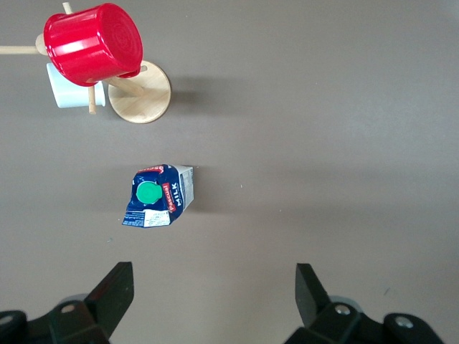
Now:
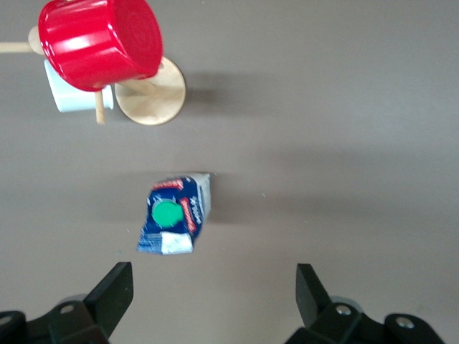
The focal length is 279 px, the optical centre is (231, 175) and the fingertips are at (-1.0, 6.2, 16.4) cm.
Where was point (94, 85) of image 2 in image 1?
[86, 81]
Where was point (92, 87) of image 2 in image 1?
[85, 82]
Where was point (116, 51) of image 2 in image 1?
[103, 52]
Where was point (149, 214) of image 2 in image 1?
[133, 193]
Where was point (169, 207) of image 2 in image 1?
[150, 187]
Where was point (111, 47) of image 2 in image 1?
[100, 50]
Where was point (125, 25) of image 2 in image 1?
[110, 33]
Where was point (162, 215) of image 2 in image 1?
[144, 193]
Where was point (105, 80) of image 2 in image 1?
[95, 76]
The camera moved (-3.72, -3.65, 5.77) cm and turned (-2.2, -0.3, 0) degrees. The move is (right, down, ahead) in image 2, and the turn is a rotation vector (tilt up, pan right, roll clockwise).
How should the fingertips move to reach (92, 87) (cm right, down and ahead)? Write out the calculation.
Match in image 1: (85, 82)
Lens distortion: small
Corrected for the turn = (85, 82) rotated by (2.2, 0.3, 0) degrees = (85, 70)
Parallax in y = 70 − 87 = -17 px
Pixels from centre = 70 − 175 = -105 px
Depth = (focal length × move down − pixels from centre × move ahead) / parallax = (279 × (-3.65) − (-105) × 5.77) / (-17) = (-1018.35 − (-605.85)) / (-17) = -412.5 / (-17) = 24.3 cm
Right of the camera = (x − centre x) × depth / focal length = (92 − 231) × 24.3 / 279 = -12.1 cm
Down from the camera = (y − centre y) × depth / focal length = (87 − 175) × 24.3 / 279 = -7.7 cm
Offset = (right, down, depth) − fingertips = (-12.1, -7.7, 24.3) − (-1.0, 6.2, 16.4) = (-11.1, -13.9, 7.9) cm
Is that point where the fingertips would close? no
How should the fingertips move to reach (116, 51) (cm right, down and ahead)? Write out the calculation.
Match in image 1: (103, 52)
Lens distortion: small
Corrected for the turn = (103, 52) rotated by (2.2, 0.3, 0) degrees = (102, 39)
Parallax in x = 102 − 116 = -14 px
Pixels from centre = 102 − 231 = -129 px
Depth = (focal length × move right − pixels from centre × move ahead) / parallax = (279 × (-3.72) − (-129) × 5.77) / (-14) = (-1037.88 − (-744.33)) / (-14) = -293.55 / (-14) = 21.0 cm
Right of the camera ≈ -8.8 cm
Down from the camera ≈ -9.5 cm
Offset = (right, down, depth) − fingertips = (-8.8, -9.5, 21.0) − (-1.0, 6.2, 16.4) = (-7.8, -15.7, 4.6) cm
Is that point where the fingertips would close? no
